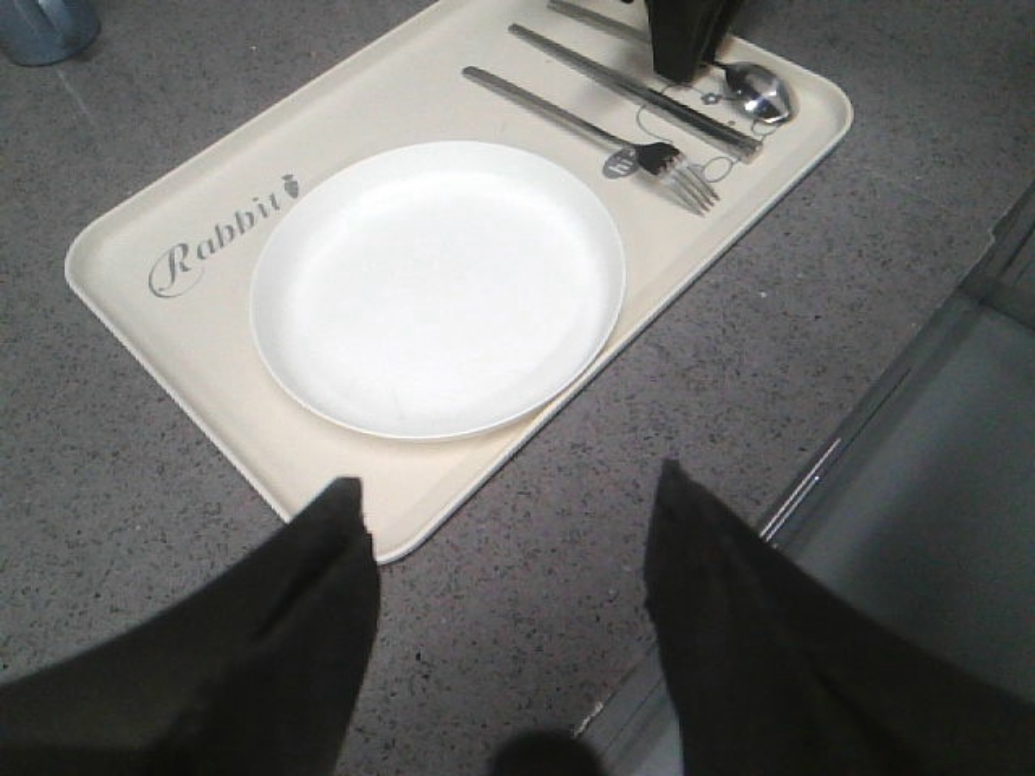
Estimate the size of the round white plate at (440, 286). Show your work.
Actual size ≈ 18.2 cm
Edges: (251, 291), (623, 291)
Apparent size = 623 − 251 = 372 px
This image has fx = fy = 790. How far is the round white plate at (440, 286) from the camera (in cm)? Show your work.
Depth = focal length × actual size ÷ apparent size = 790 × 18.2 ÷ 372 = 38.7 cm
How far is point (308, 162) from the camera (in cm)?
46.6
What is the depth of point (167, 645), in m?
0.073
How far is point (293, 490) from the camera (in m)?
0.349
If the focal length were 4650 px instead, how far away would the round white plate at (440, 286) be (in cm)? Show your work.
Depth = focal length × actual size ÷ apparent size = 4650 × 18.2 ÷ 372 = 227.5 cm
